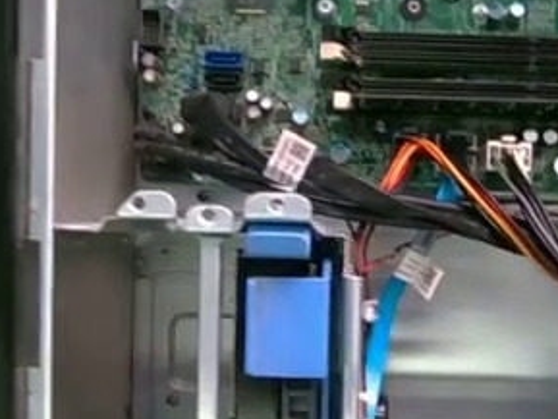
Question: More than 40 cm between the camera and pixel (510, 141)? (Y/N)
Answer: N

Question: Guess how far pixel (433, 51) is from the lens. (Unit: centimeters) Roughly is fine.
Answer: 33 cm

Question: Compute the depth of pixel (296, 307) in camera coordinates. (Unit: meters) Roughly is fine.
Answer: 0.20 m

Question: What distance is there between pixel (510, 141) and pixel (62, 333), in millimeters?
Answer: 189 mm

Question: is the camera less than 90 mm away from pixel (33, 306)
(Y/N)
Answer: N

